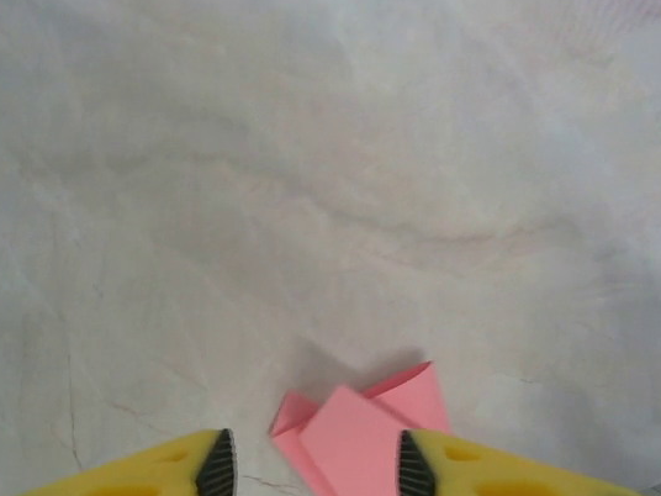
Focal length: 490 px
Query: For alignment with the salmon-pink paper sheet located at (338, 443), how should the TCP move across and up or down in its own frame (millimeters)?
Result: Right by 9 millimeters, then down by 61 millimeters.
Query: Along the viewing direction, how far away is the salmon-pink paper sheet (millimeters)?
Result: 176 millimeters.
